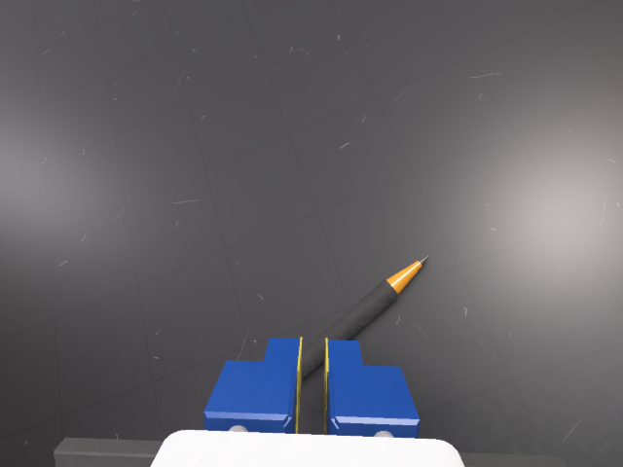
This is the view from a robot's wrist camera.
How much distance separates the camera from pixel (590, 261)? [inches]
7.5
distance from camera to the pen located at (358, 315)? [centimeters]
19.6
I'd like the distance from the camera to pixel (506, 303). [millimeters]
192
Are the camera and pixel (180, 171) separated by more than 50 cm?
No.
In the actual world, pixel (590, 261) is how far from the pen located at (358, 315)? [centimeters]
9.8
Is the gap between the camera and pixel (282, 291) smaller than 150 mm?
No.
